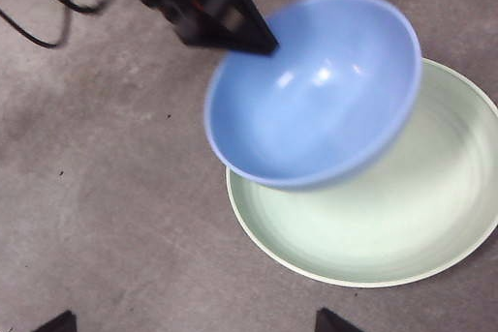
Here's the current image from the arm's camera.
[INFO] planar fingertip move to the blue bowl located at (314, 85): right: 3.4 inches; up: 1.9 inches
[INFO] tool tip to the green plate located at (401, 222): 9.7 inches
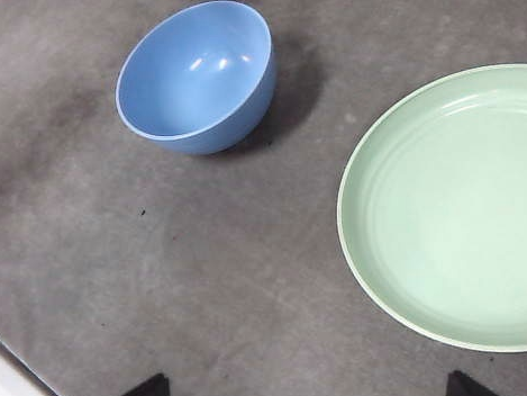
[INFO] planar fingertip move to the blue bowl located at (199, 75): left: 3.8 inches; up: 2.6 inches
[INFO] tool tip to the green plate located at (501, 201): 10.1 inches
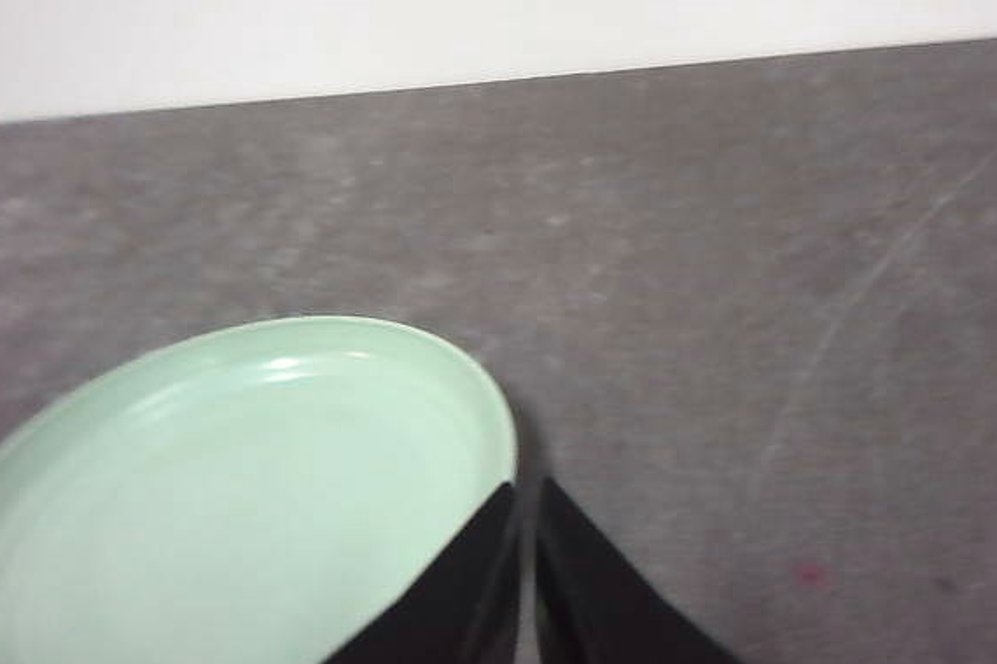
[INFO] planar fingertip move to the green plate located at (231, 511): left: 4.2 inches; down: 3.9 inches
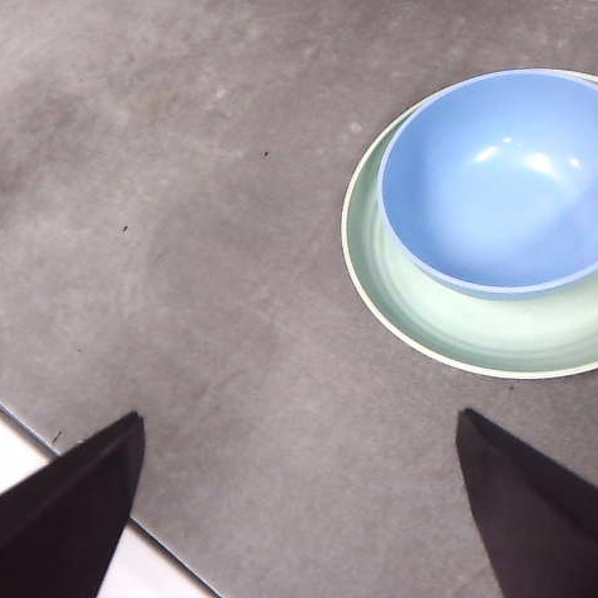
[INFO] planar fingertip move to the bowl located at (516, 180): right: 5.3 inches; up: 0.3 inches
